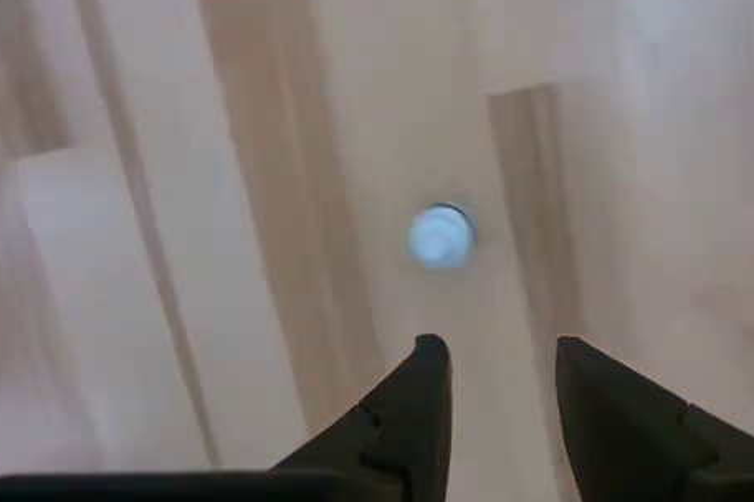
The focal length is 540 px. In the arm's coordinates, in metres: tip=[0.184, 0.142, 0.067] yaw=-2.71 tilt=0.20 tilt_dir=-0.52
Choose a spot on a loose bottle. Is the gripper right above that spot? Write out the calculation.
Loose bottle: pixel (442, 238)
Going straight down, the gripper lands at: (510, 270)
Offset right in the image ≈ -0.018 m
Offset up in the image ≈ 0.017 m
Image right, in the arm's axes = (cos(yaw), sin(yaw)) = (cos(-2.71), sin(-2.71)) = (-0.908, -0.418)
Image up, in the arm's axes = (-sin(yaw), cos(yaw)) = (0.418, -0.908)
Move = offset right × image right + offset up × image up = -0.018 × (-0.908, -0.418) + 0.017 × (0.418, -0.908) = (0.023, -0.008) m
Goal = tip + move = (0.184, 0.142) + (0.023, -0.008) = (0.207, 0.134) m
Distance to move = √(0.023² + (-0.008)²) = 0.024 m
Lined up (within 0.02 m)? 0.024 ≥ 0.02, so no
